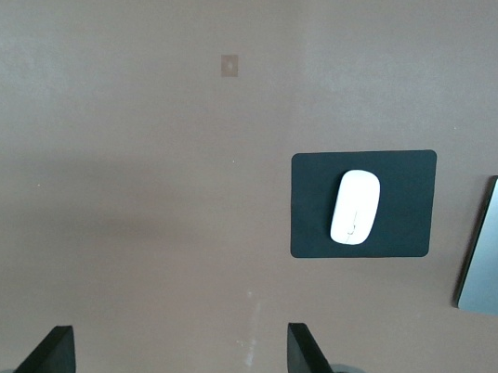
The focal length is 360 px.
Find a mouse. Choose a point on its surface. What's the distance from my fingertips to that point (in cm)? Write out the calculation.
Where the fingertips would meet: pixel (182, 331), depth ≈ 16.4 cm
Mouse: pixel (354, 207), depth ≈ 51.4 cm
Forward = object depth - fingertip depth = 51.4 - 16.4 = 35.0 cm
Right of the fingertips ≈ 22.4 cm
Down from the fingertips ≈ -4.5 cm
Straight-line distance = sqrt(forward^2 + right^2 + down^2) = sqrt(35.0^2 + 22.4^2 + (-4.5)^2) = 41.8 cm
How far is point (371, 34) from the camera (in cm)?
48.9
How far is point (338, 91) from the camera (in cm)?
50.7
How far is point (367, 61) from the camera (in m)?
0.496
